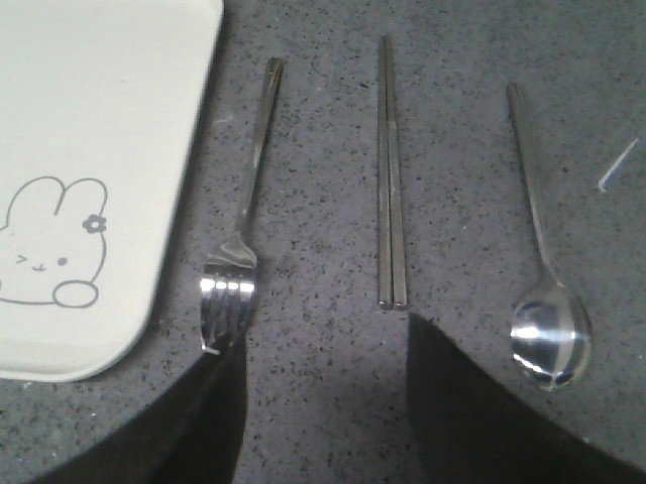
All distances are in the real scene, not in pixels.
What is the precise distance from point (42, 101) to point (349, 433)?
0.25 m

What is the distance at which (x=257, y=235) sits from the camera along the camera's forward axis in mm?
255

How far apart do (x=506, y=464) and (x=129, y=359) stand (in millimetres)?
195

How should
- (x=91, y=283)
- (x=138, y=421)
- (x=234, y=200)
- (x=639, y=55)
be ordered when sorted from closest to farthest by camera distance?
(x=138, y=421), (x=91, y=283), (x=234, y=200), (x=639, y=55)

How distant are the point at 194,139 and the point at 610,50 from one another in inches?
10.69

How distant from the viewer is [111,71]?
304 millimetres

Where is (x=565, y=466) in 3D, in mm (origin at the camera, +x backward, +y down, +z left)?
(-62, 29, -30)

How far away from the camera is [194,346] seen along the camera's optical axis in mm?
227

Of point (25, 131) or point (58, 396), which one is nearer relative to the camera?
point (58, 396)

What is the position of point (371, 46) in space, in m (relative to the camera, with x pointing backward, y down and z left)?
(-0.322, -0.118, -0.034)

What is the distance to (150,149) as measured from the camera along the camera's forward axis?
276 millimetres

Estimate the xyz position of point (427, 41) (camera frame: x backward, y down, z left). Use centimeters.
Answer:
(-32.5, -12.3, -7.0)

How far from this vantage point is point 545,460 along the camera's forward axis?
64 mm

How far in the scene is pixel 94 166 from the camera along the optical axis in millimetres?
269

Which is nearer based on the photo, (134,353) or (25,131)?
(134,353)

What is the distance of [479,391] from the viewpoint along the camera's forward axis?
0.08 metres

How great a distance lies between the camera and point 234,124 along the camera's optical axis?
288 mm

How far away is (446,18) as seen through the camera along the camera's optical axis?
337 millimetres

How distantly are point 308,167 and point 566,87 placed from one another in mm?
171

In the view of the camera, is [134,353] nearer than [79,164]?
Yes

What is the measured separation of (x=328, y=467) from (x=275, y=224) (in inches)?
4.59

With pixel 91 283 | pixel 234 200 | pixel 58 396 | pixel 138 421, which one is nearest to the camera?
pixel 138 421

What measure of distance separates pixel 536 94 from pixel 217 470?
0.963 ft
